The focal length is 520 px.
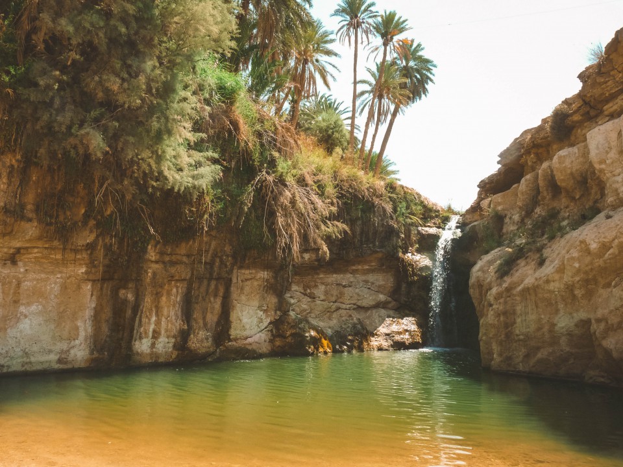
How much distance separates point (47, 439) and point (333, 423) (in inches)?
136

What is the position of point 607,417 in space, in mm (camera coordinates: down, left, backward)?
(2751, -4421, -7711)

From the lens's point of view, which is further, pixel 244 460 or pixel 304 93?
pixel 304 93

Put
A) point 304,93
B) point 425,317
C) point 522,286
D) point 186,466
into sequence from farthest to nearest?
1. point 304,93
2. point 425,317
3. point 522,286
4. point 186,466

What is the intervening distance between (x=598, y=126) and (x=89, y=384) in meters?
12.6

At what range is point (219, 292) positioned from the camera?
1402 cm

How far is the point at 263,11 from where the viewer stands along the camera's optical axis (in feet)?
61.8

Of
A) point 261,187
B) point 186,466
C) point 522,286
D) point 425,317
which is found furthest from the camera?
point 425,317

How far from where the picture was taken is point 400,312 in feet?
60.3

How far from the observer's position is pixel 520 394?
953cm

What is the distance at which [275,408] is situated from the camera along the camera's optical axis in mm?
7734

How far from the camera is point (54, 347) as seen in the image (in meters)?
10.9

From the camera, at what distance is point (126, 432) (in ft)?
20.0

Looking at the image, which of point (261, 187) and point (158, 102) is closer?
point (158, 102)

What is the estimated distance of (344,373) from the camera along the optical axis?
453 inches

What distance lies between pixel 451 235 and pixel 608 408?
12.1 meters

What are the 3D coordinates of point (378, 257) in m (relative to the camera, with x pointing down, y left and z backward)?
(0.86, -2.35, -18.19)

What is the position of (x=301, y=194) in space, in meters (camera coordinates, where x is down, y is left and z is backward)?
(-1.19, 0.31, -15.67)

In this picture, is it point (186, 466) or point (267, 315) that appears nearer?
point (186, 466)

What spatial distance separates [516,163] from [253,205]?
10.3m

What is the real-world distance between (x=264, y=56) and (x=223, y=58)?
6.29 feet

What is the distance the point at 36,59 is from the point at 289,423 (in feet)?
28.0

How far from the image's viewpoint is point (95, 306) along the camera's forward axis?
11.5m
